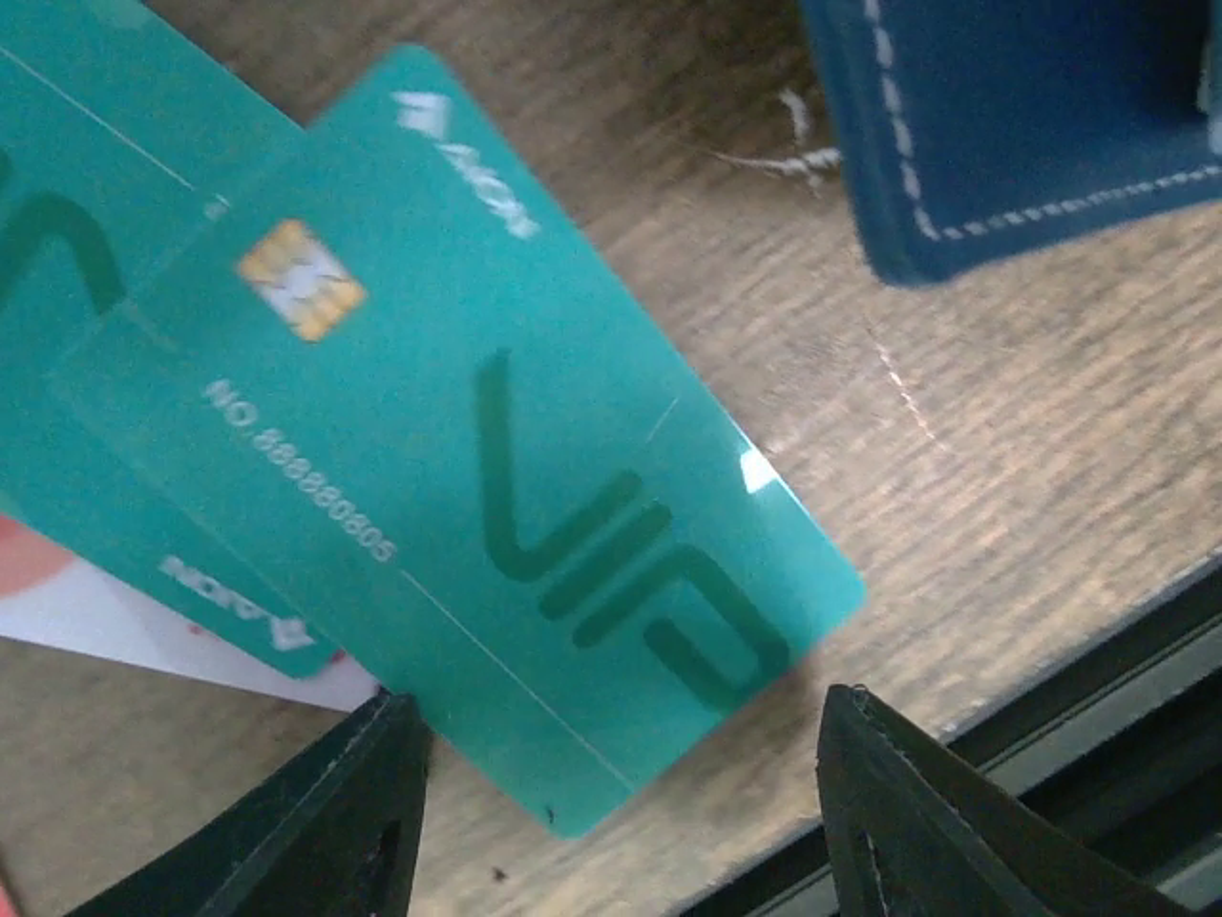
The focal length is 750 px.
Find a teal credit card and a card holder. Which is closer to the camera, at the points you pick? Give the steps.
Teal credit card: pixel (392, 381), depth: about 8.5 cm
Card holder: pixel (1007, 128), depth: about 5.8 cm
Compare the depths: 5.8 < 8.5
Closer to the camera: card holder
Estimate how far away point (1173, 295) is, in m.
0.096
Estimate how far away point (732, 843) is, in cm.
10.7
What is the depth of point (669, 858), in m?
0.107
